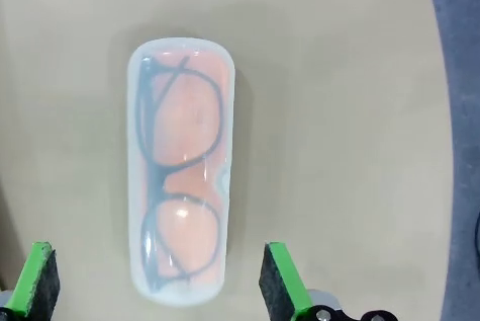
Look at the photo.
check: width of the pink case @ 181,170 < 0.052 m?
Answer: no
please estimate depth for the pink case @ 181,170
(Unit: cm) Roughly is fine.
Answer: 24 cm
